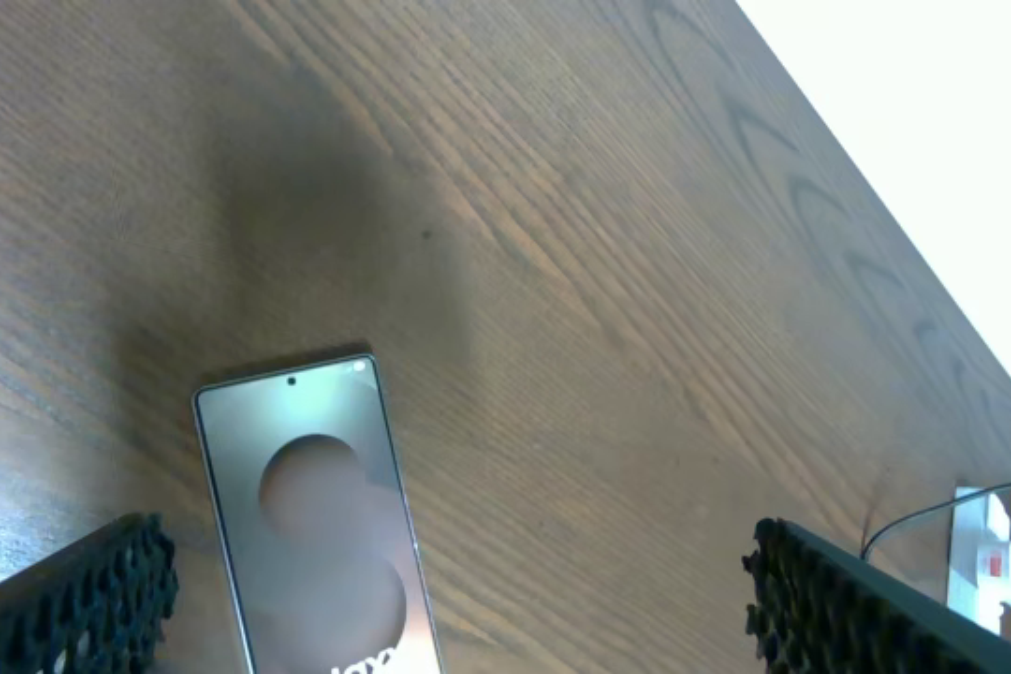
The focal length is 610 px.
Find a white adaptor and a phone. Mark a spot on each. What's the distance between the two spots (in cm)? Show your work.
White adaptor: pixel (991, 564), depth ~ 55.8 cm
Phone: pixel (313, 517), depth ~ 25.5 cm
Difference across the image ~ 56.3 cm
Depth difference = 55.8 - 25.5 = 30.3 cm
Distance = sqrt(difference across the image**2 + depth difference**2) = sqrt(56.3**2 + 30.3**2) = 63.9 cm
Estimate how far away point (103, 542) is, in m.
0.08
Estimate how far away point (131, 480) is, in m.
0.22
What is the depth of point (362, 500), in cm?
26.2
